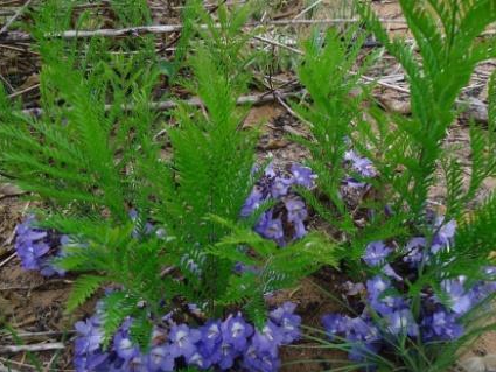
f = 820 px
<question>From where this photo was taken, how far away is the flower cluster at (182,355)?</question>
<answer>1.070 m</answer>
